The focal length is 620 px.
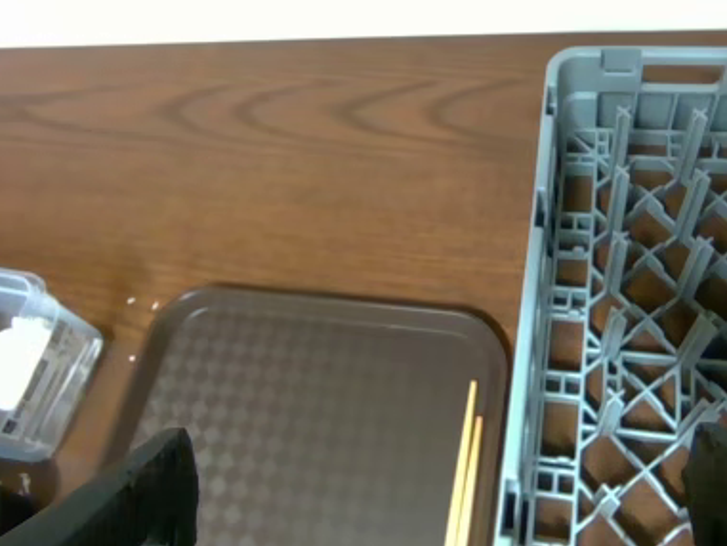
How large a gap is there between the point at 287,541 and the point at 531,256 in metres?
0.260

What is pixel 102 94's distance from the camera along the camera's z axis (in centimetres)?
72.5

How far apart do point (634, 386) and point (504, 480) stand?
146 millimetres

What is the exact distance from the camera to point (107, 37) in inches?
29.87

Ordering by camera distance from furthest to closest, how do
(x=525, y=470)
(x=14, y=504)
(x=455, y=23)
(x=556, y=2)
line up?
(x=455, y=23)
(x=556, y=2)
(x=14, y=504)
(x=525, y=470)

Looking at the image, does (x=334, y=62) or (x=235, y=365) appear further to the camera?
(x=334, y=62)

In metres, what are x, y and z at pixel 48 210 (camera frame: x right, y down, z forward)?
(-0.310, -0.063, 0.660)

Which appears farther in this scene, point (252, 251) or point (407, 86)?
point (407, 86)

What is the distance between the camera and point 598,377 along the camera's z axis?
1.398 feet

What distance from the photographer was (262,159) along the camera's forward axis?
619 mm

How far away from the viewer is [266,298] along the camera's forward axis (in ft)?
1.774

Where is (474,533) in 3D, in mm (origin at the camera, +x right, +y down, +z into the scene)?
(74, 172, 408)

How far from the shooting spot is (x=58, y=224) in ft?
2.127

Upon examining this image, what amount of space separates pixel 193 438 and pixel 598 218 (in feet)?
1.181

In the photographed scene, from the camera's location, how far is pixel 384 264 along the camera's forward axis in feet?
1.735

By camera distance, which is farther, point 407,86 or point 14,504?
point 407,86

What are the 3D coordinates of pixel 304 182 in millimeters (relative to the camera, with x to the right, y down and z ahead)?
(-53, -85, 593)

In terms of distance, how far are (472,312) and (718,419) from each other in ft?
0.628

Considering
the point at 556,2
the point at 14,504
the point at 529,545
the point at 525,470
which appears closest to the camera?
the point at 525,470

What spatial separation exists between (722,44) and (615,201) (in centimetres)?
22.9

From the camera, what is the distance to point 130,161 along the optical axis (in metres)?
0.665

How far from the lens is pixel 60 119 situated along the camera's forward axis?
723 mm

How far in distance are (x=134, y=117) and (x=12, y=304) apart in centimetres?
24.0
